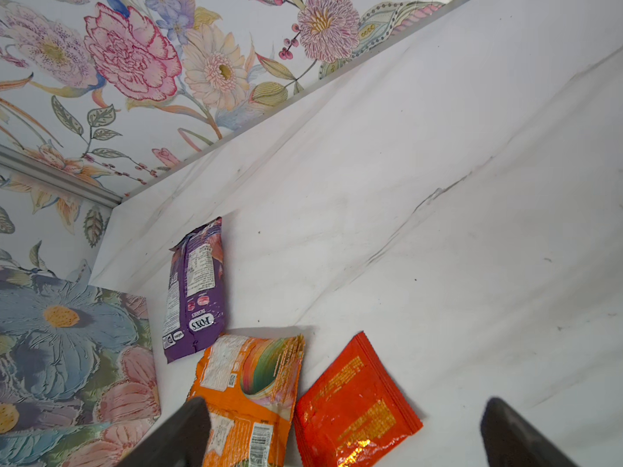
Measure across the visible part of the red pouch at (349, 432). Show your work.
Real size ≈ 7.9 cm
Edges: (309, 389), (377, 461)
Size in the image = √((377 - 309)² + (461 - 389)²) = 99 px
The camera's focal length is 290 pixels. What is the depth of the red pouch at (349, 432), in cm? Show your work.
Distance from the camera = focal length × real size / size in the image = 290 × 7.9 / 99 = 23.1 cm
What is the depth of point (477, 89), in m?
0.28
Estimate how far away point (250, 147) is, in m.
0.48
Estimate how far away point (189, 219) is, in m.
0.52
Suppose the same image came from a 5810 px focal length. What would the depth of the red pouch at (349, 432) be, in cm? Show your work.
Distance from the camera = focal length × real size / size in the image = 5810 × 7.9 / 99 = 463.6 cm
